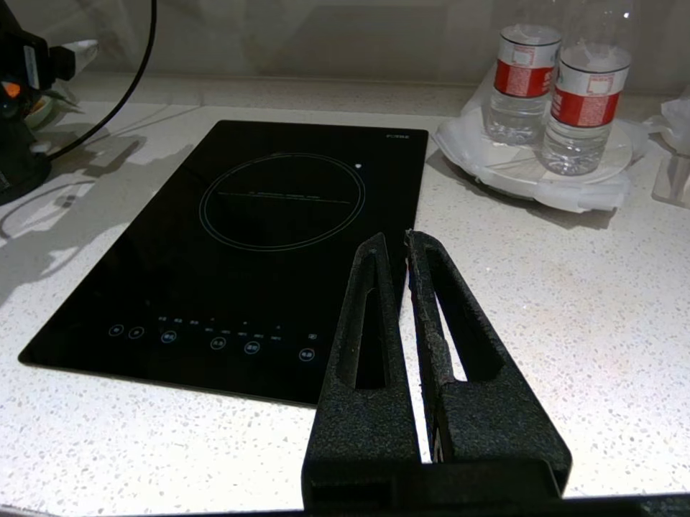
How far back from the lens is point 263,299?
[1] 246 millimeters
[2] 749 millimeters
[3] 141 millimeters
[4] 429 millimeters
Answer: [4] 429 millimeters
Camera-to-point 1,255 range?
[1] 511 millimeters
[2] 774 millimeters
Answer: [1] 511 millimeters
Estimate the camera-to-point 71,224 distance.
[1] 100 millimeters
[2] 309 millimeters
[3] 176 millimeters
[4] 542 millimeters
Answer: [4] 542 millimeters
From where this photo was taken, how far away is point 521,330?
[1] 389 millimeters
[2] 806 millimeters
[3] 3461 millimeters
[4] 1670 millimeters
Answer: [1] 389 millimeters
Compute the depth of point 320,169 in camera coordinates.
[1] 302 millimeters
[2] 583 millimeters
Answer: [2] 583 millimeters
